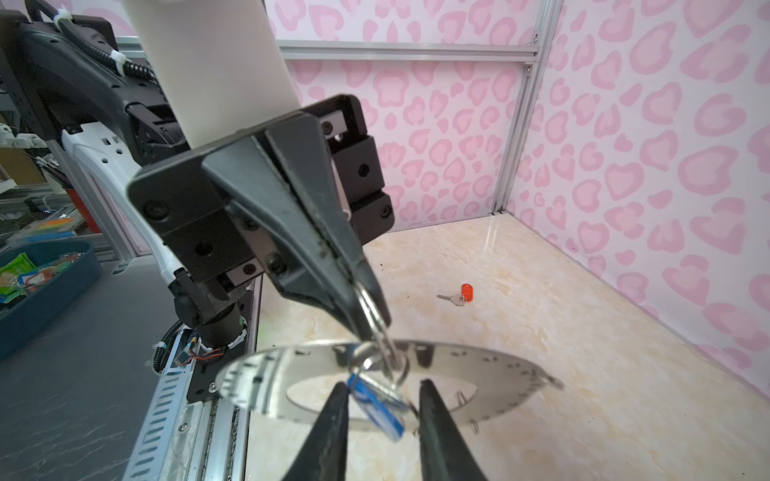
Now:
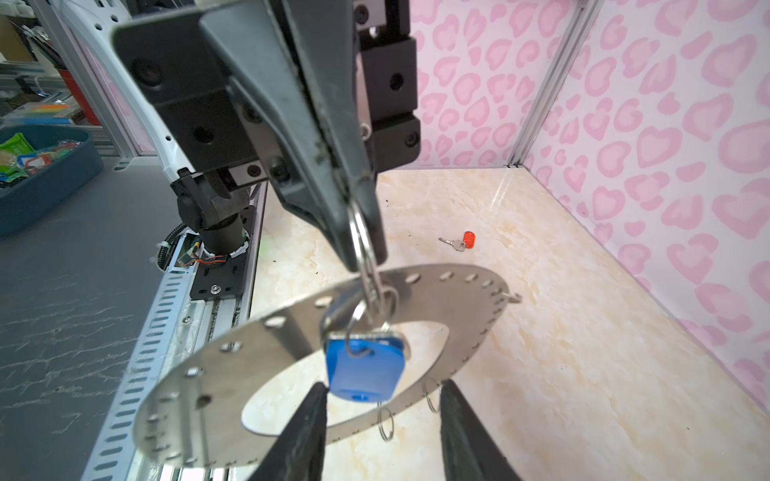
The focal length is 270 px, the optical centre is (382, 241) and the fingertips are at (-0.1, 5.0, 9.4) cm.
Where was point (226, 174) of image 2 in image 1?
[223, 277]
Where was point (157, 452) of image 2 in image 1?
out of view
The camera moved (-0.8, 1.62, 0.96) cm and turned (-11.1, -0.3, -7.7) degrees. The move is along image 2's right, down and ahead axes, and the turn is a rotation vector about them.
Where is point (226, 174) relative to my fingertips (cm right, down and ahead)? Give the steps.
In image 1: (223, 277)
Lens distortion: small, but non-square pixels can throw off triangulation
Estimated depth ≈ 12.5 cm
Right of the camera ≈ -7.3 cm
Down from the camera ≈ -2.9 cm
Offset = (right, down, depth) - fingertips = (-7.3, -2.9, 12.5) - (-0.1, 5.0, 9.4) = (-7.2, -7.9, 3.1) cm
Between the fingers? no
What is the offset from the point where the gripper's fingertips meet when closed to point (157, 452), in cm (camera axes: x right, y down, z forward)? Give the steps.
In image 1: out of view, so can't triangulate
Estimated depth ≈ 9.4 cm
Right of the camera ≈ -7.9 cm
Down from the camera ≈ 6.9 cm
Offset = (right, down, depth) - fingertips = (-7.9, 6.9, 9.4) - (-0.1, 5.0, 9.4) = (-7.8, 1.9, 0.0) cm
Between the fingers? no
